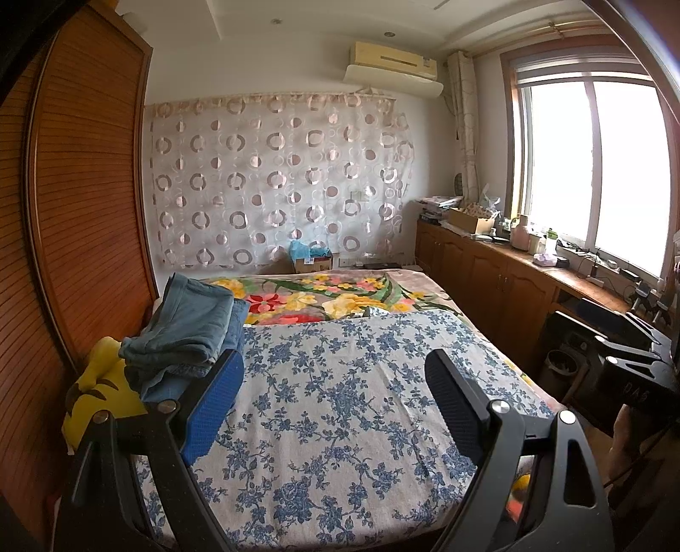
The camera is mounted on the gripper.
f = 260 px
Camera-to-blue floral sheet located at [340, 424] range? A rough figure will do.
34 cm
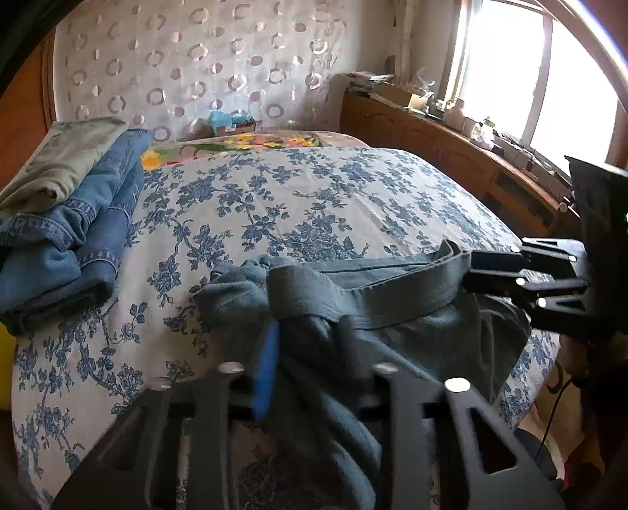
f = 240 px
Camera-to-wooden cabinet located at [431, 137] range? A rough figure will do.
124 cm
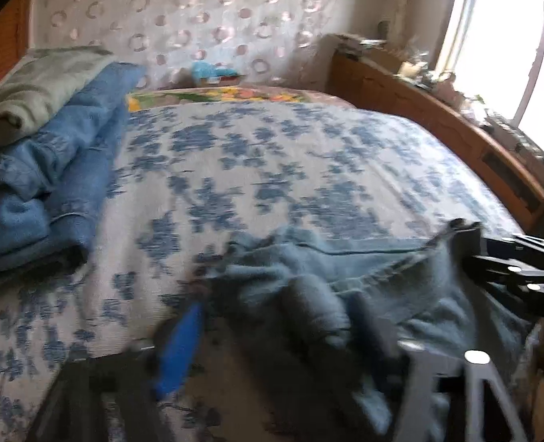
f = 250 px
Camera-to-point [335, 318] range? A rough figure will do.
8 cm
